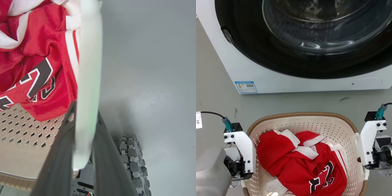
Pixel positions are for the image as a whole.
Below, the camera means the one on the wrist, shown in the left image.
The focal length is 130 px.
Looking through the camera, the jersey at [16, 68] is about 189mm away.
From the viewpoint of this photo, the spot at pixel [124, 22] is 335mm away.
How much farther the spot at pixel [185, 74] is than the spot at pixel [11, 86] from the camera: 185mm.
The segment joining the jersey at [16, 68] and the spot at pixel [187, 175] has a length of 639mm.
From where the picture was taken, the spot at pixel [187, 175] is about 512mm away.
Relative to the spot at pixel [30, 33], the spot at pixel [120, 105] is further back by 246mm.
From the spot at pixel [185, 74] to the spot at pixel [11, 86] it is 401mm.
